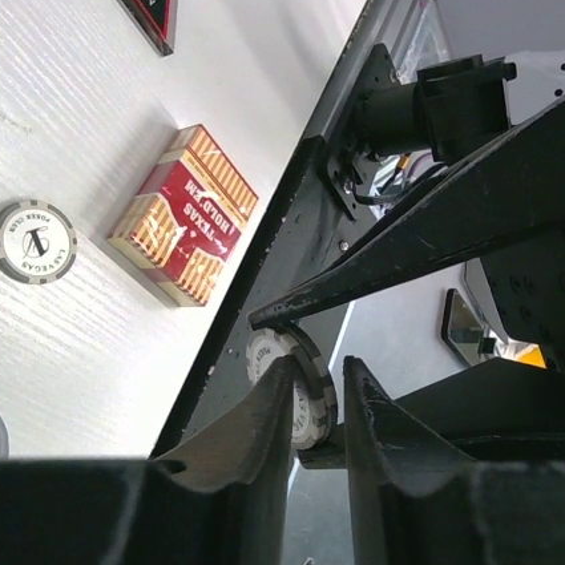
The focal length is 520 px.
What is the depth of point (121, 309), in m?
0.288
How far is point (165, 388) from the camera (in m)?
0.313
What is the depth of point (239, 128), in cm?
37.0
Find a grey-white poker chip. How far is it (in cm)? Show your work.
Location: (32, 234)
Endpoints: (33, 200), (33, 283)
Span in the image = 283 - 200 = 83 px
Real span ≈ 4.0 cm
Depth = focal length · real span / span in the image = 520 · 4.0 / 83 = 25.1 cm
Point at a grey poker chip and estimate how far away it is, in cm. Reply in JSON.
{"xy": [315, 403], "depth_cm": 14.8}
